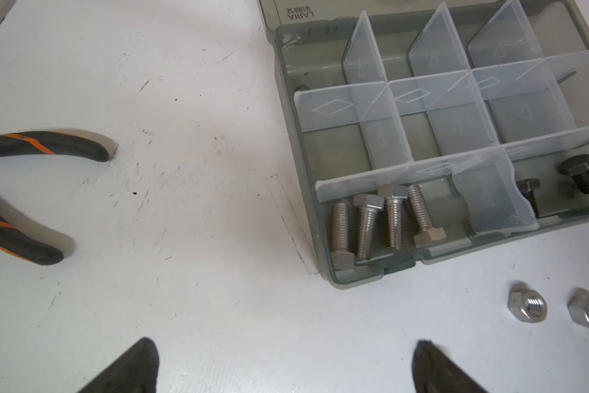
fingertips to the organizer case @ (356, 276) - 9.0 cm
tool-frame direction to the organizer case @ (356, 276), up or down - down
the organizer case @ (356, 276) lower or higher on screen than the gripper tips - higher
